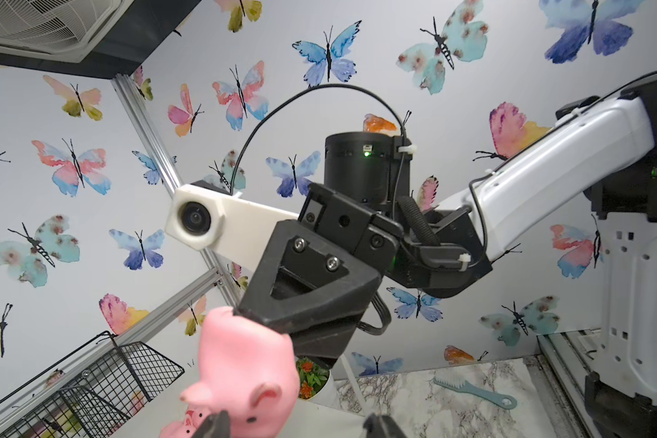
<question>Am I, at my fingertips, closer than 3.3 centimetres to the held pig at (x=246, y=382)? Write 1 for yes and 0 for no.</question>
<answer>1</answer>
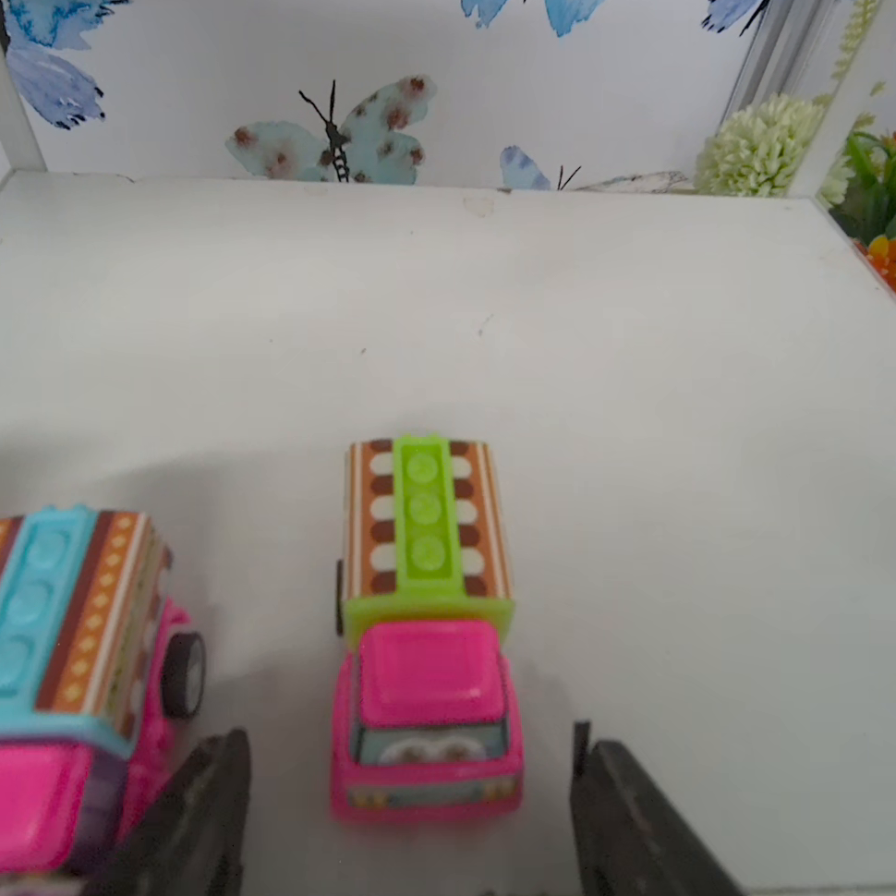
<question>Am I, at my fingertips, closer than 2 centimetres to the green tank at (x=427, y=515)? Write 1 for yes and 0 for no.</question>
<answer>0</answer>
